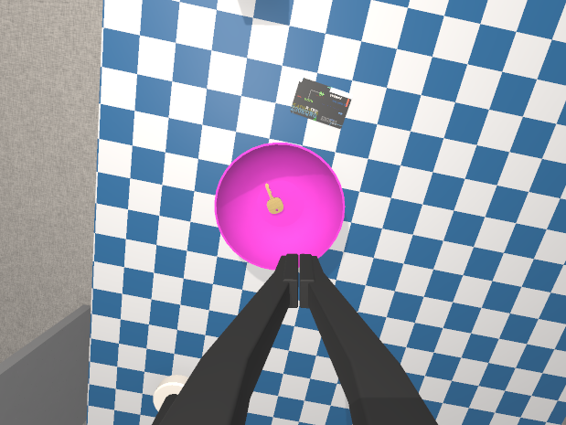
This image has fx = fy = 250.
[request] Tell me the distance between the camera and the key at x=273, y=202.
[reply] Close to 41.8 cm.
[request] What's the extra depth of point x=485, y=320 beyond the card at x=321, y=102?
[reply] About 7.2 cm.
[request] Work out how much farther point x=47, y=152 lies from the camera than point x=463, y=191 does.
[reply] It's 70.5 cm farther away.
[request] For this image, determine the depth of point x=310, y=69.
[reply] Point x=310, y=69 sits about 37.9 cm away.
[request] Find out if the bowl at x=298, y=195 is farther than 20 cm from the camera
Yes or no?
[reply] Yes
